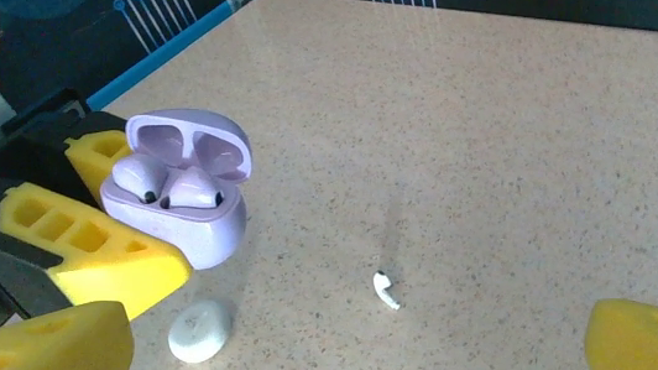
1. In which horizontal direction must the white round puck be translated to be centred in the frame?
right
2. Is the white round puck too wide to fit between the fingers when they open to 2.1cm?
Yep
